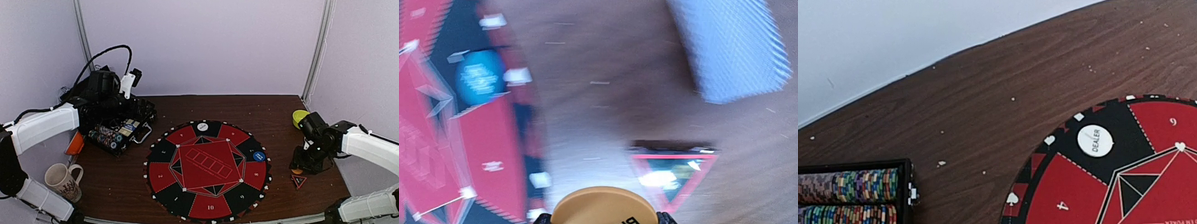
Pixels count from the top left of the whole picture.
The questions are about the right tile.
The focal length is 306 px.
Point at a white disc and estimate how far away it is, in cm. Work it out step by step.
Location: (1094, 140)
Endpoints: (1082, 127), (1107, 153)
Span in pixels = sqrt((1107 - 1082)^2 + (153 - 127)^2) = 36 px
True span ≈ 4.7 cm
Distance = focal length * true span / span in pixels = 306 * 4.7 / 36 = 40.0 cm
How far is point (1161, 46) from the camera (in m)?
0.51
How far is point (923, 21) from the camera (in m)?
0.44
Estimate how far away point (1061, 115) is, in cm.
41.7
